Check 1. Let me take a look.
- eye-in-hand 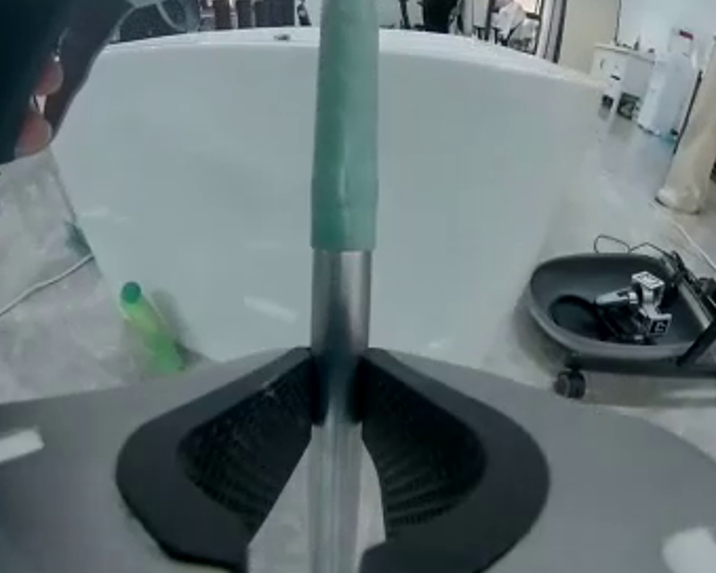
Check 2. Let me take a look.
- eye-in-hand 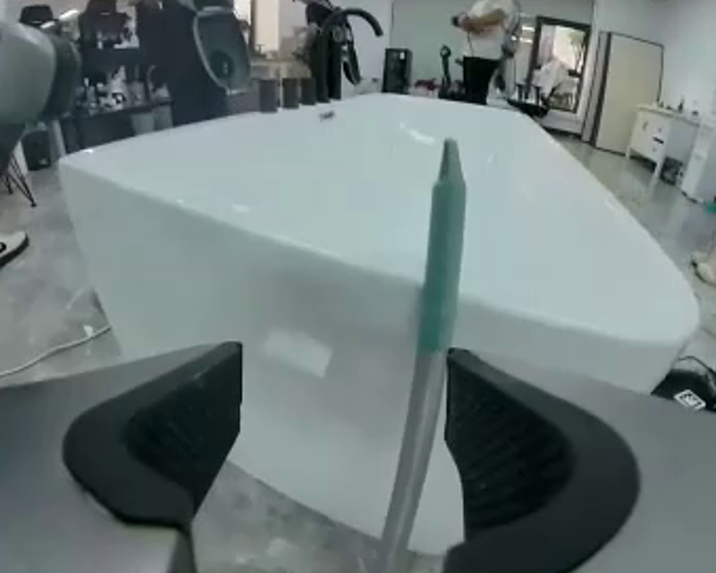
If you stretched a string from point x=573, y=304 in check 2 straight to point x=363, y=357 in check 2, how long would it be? 0.146 meters.
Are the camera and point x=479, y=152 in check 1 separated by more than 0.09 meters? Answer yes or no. Yes.
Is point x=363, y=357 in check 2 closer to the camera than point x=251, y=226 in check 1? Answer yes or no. Yes.
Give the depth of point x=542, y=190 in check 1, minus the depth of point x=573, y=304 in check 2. 0.062 meters.
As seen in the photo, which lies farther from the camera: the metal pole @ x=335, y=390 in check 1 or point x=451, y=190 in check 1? Point x=451, y=190 in check 1.
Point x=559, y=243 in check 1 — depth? 1.007 meters.
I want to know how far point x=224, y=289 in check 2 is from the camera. 0.270 meters.
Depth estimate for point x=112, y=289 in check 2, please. 0.411 meters.
